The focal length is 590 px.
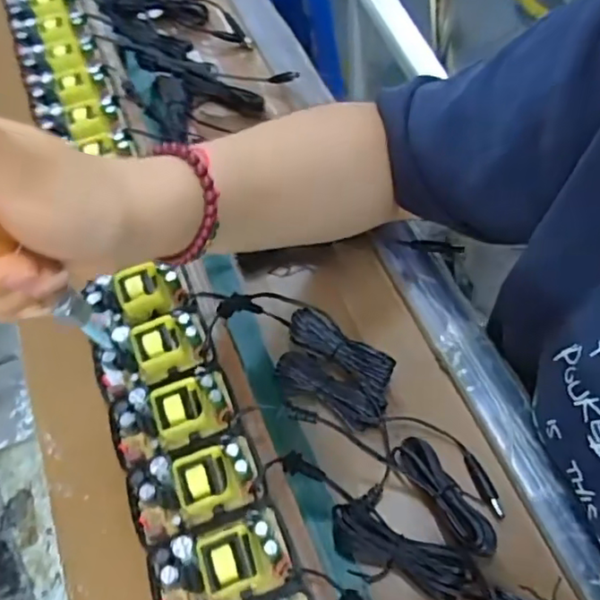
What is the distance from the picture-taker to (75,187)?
0.214m

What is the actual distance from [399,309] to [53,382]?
233 millimetres

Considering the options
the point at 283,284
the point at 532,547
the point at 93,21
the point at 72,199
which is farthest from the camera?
the point at 93,21

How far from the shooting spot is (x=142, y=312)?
0.365 meters

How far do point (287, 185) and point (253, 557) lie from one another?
187 millimetres

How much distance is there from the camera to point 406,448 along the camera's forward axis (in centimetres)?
35.8

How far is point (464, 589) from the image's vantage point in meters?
0.315

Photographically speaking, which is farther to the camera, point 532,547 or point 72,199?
point 532,547

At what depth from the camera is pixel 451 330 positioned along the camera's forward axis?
395 millimetres

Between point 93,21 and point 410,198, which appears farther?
point 93,21

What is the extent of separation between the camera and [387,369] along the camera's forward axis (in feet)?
1.211

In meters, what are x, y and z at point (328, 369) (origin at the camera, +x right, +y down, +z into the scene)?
(0.018, 0.045, 0.389)

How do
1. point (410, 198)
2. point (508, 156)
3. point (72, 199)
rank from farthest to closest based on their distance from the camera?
point (410, 198) → point (508, 156) → point (72, 199)

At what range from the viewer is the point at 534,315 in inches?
14.11

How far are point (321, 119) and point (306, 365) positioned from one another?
15.6cm

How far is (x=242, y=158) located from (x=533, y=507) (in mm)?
254

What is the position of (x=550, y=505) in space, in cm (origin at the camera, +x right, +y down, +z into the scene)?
(14.0, 11.5, 33.3)

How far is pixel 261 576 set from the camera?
0.932 ft

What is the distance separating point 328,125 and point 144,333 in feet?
0.539

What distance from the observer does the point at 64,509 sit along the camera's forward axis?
0.321 metres

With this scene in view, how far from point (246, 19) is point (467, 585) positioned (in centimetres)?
54.8

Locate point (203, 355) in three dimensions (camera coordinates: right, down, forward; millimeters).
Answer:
(-57, 33, 351)

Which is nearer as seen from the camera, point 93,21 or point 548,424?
point 548,424
